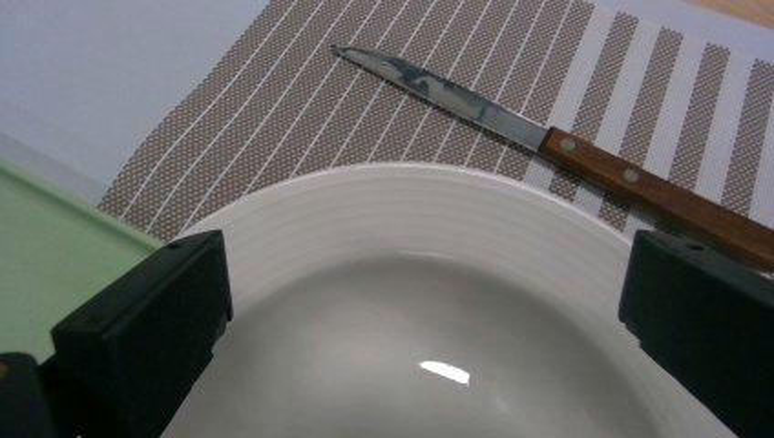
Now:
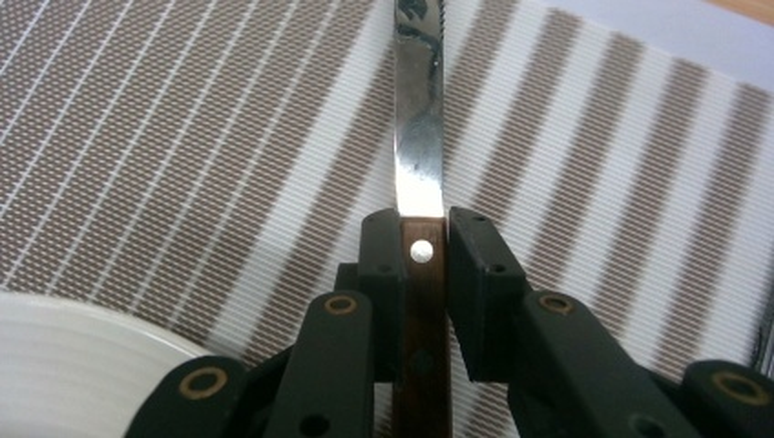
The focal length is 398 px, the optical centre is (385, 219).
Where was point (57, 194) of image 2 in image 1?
[378, 140]
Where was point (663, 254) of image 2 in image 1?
out of view
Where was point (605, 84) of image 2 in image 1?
[754, 90]
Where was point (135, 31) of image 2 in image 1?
[423, 44]
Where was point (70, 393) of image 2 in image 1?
[473, 229]
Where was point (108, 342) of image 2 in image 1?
[502, 195]
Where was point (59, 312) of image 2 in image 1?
[469, 176]
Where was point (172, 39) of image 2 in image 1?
[448, 50]
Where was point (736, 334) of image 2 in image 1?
out of view
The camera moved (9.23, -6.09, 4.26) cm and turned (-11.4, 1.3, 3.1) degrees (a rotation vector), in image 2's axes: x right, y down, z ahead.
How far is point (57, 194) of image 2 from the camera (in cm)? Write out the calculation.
Same point in image 1: (378, 140)
Lens distortion: small
Corrected for the turn = (378, 140) rotated by (11.4, -1.3, -3.1) degrees = (361, 54)
Shift in x = 361 - 57 = 304 px
Pixels from centre = 361 - 385 = -24 px
Depth = (focal length * move right - pixels from centre * move ahead) / shift = (398 * 9.23 - (-24) * 4.26) / 304 = (3673.54 - (-102.24)) / 304 = 3775.78 / 304 = 12.4 cm
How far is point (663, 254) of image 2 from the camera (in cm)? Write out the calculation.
Same point in image 1: out of view, so can't triangulate
Depth ~ 12.2 cm
